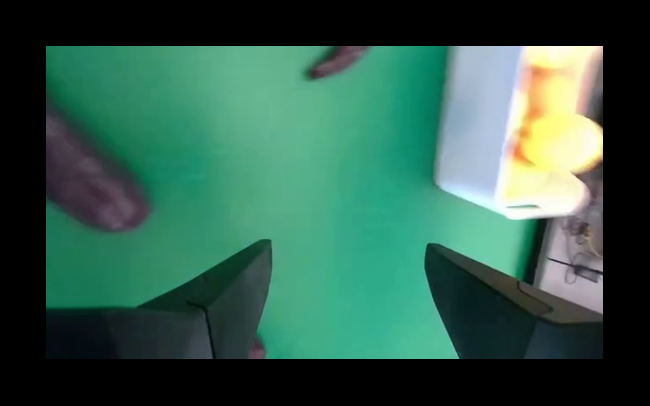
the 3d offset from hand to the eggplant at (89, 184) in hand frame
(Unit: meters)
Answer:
0.145 m left, then 0.011 m up, then 0.055 m forward.
